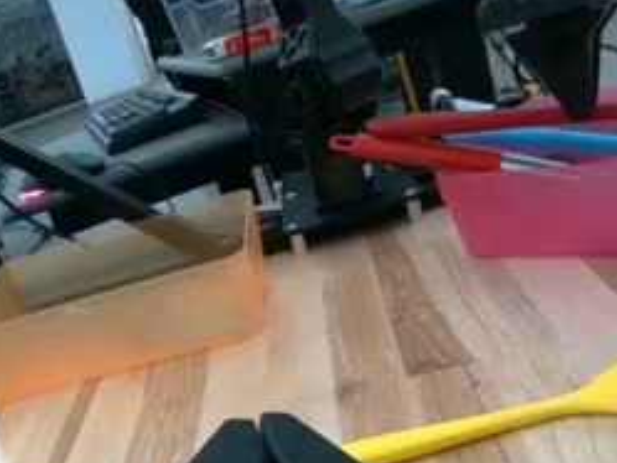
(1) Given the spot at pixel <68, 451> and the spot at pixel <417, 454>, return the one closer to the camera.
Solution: the spot at pixel <417, 454>
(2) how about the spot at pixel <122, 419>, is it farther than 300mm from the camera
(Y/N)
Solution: Y
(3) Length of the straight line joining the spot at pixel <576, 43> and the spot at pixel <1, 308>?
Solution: ~503mm
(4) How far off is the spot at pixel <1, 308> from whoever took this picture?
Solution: ~694mm
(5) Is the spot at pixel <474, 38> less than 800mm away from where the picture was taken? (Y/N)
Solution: N
